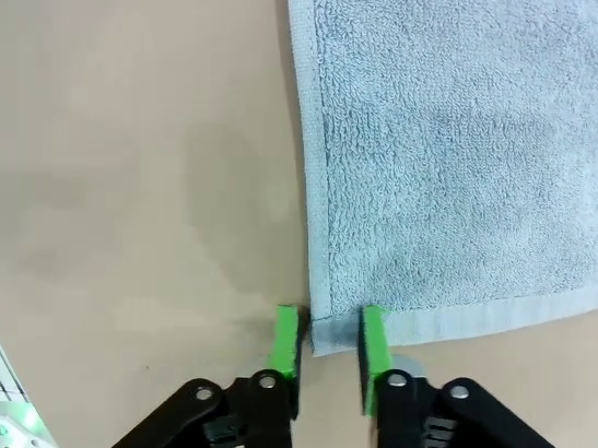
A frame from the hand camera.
What is the Euclidean distance between the towel @ (457, 128) and the spot at (376, 323)? Reply in plain English.

About 3.0 in apart.

What's the range from the camera to the spot at (376, 323)? Reply in plain English.

The spot at (376, 323) sits about 5.3 in away.

Tell me the distance from the viewpoint to the towel @ (457, 128). Reply in plain English.

I'd estimate 5.2 in.

Give me the range from the camera to the spot at (332, 379). Reply in plain English.

Somewhere near 6.5 in.

What's the straight distance from the spot at (477, 250) over to the spot at (561, 202)? Reply in plain English.

approx 1.8 in

Depth reading at the spot at (477, 250)? Reply in plain English.

5.8 in, roughly.

How far is the spot at (561, 202) from where the picture was taken? Reply in plain English.

It's 5.6 in away.

